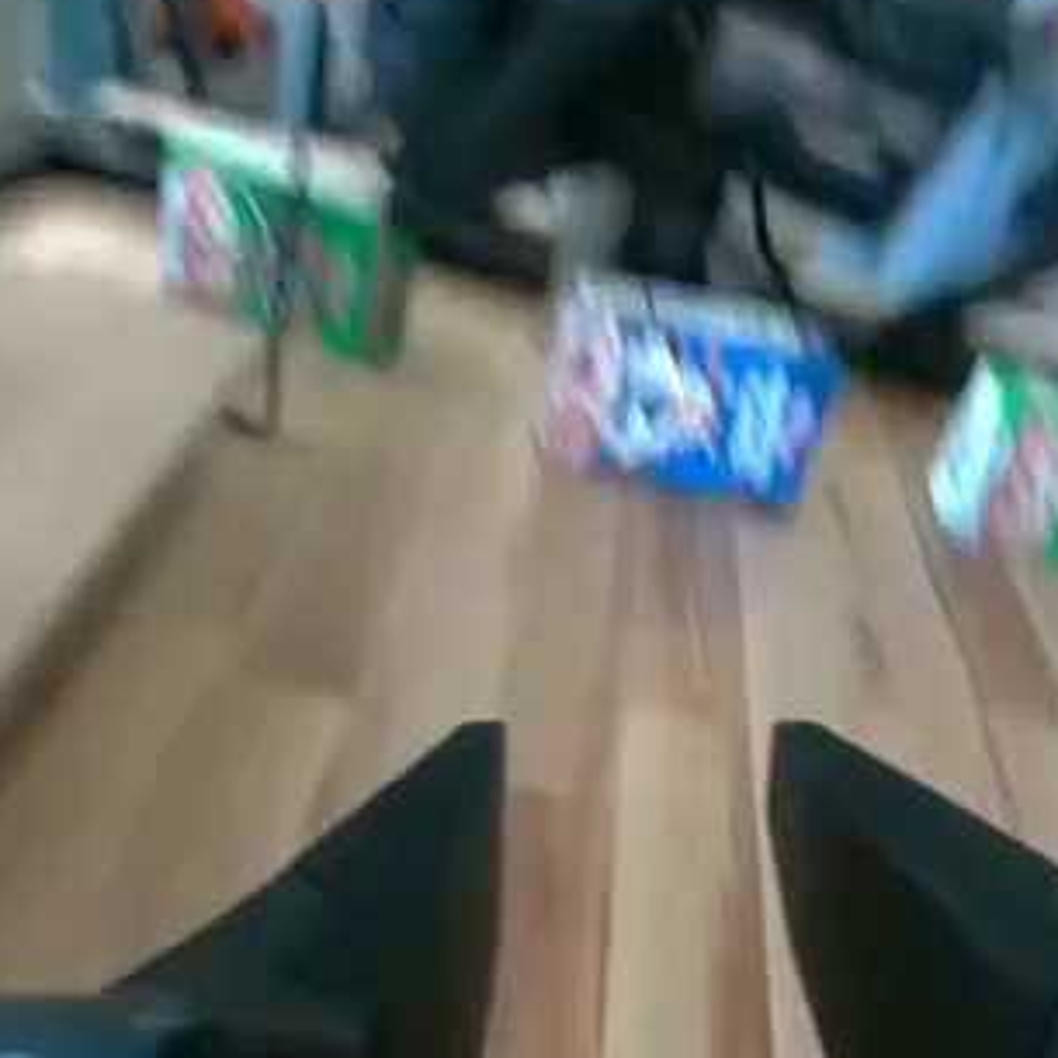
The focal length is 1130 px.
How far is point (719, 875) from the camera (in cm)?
32.5
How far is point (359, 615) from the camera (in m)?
0.386
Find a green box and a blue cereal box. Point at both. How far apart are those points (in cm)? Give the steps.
Green box: at (223, 178), depth ≈ 52.4 cm
Blue cereal box: at (695, 376), depth ≈ 47.9 cm
Gap in the image plane ≈ 23.7 cm
Depth gap = 52.4 - 47.9 = 4.5 cm
Total distance = √(gap in the image plane² + depth gap²) = √(23.7² + 4.5²) = 24.1 cm
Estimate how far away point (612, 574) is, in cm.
44.2
